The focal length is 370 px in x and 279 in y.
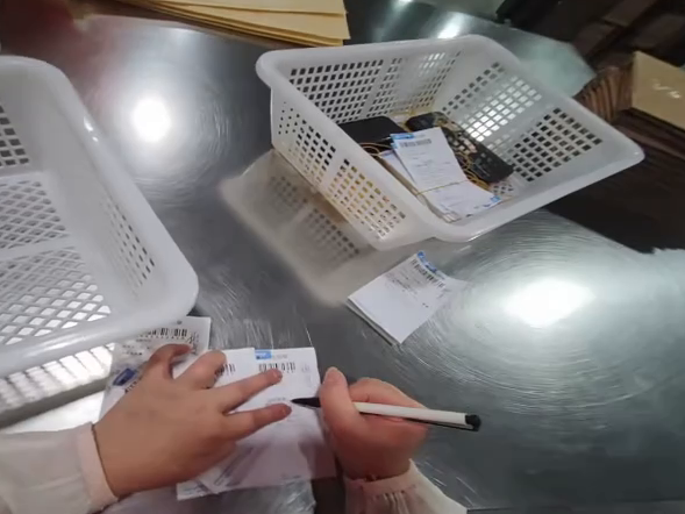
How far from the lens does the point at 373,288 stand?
404 mm

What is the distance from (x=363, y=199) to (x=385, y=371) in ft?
2.00

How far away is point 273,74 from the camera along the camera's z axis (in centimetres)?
37.7

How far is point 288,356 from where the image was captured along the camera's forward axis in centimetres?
31.9

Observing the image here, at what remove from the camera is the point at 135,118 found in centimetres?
318.5

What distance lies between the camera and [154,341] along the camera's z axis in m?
0.28

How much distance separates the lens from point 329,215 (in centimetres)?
45.5

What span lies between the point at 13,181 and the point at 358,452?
0.43 metres

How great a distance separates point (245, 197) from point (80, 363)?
0.37 metres

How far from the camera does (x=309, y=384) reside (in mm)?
311

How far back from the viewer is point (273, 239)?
1.732ft

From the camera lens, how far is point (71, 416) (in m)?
0.22

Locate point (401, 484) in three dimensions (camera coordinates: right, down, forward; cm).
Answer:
(4.0, 20.5, 24.9)

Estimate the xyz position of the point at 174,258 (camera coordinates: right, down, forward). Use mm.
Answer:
(-103, 1, 213)

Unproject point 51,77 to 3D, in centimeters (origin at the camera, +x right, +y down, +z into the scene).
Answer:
(-22.0, -18.3, 25.6)
